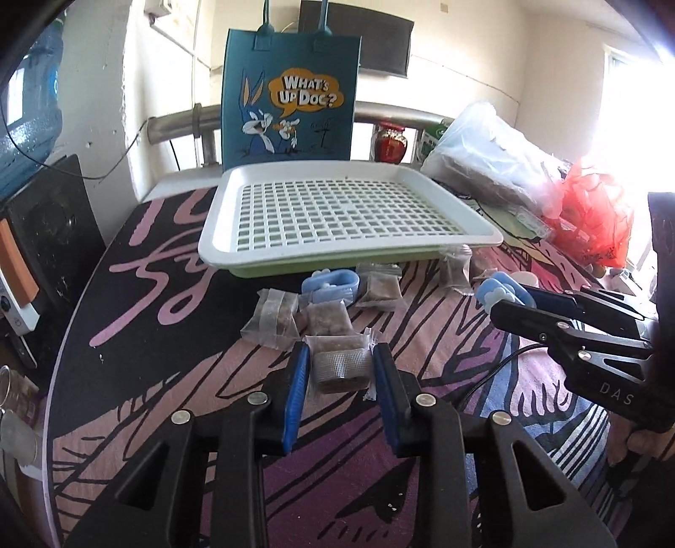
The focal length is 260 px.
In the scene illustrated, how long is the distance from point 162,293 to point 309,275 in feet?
0.437

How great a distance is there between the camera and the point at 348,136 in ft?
1.490

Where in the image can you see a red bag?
[590, 219]

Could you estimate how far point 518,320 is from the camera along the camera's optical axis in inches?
4.87

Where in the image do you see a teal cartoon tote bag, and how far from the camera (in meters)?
(291, 97), 0.385 meters

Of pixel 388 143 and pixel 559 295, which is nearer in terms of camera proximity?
pixel 559 295

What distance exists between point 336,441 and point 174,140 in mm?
738

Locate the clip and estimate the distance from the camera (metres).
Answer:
[500, 286], 0.145 metres

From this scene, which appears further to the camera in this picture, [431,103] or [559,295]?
[431,103]

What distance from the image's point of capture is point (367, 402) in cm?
14.1

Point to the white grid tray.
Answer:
[219, 242]

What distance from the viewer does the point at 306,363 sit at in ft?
0.356

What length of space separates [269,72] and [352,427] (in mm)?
522

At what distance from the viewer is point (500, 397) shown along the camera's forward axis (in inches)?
5.64

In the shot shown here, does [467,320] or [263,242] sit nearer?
[467,320]

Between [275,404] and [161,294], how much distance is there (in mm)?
174

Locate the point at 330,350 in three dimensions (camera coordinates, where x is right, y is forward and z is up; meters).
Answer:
(-0.004, 0.118, -0.032)

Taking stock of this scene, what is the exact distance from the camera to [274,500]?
0.301ft

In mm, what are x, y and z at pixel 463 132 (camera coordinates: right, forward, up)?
(258, 425, 311)

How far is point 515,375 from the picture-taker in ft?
0.512

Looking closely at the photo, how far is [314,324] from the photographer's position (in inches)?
6.47
